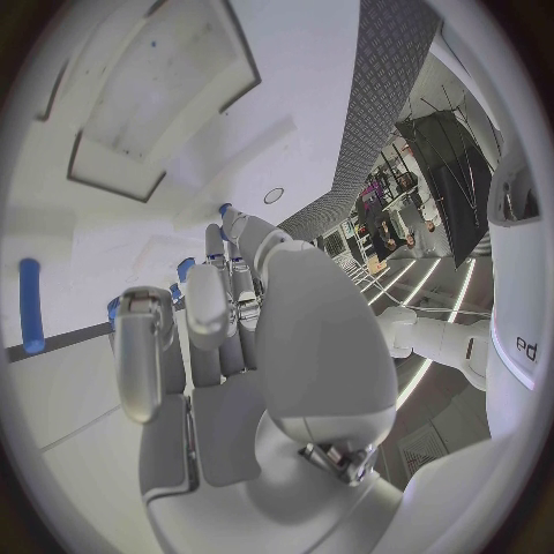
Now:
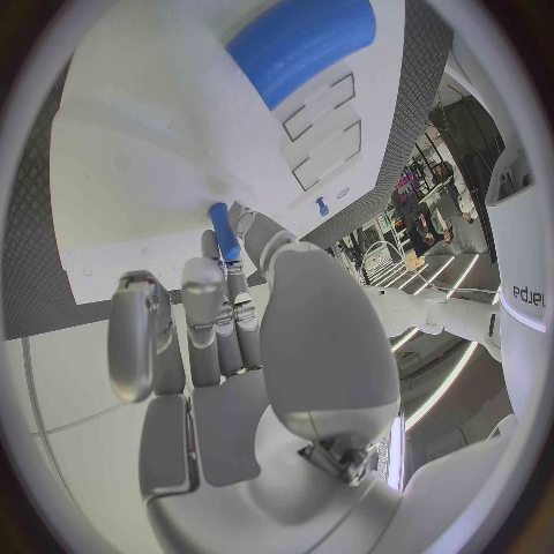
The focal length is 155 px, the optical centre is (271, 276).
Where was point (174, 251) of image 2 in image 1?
[38, 303]
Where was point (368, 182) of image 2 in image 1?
[322, 181]
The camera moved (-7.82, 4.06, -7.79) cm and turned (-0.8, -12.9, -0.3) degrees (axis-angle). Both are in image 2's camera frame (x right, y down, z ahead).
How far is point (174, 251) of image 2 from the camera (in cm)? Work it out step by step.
Same point in image 1: (38, 303)
Lens distortion: too large to triangulate
Depth ≈ 15.8 cm
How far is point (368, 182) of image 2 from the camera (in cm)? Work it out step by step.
Same point in image 1: (322, 181)
Lens distortion: too large to triangulate
Depth ≈ 24.1 cm
